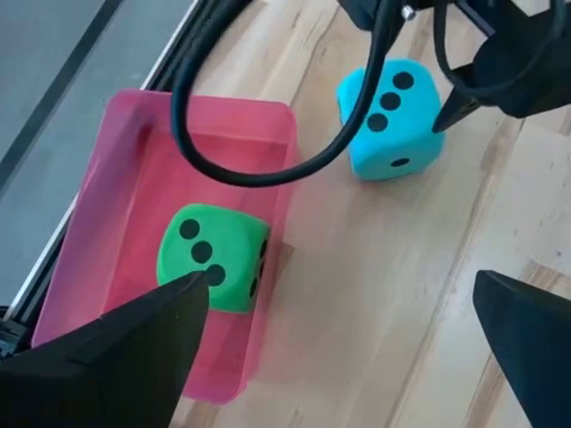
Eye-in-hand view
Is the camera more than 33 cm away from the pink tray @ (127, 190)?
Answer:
Yes.
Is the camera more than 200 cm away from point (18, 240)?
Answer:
No.
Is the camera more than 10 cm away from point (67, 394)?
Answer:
No.
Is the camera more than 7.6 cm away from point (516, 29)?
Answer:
Yes.
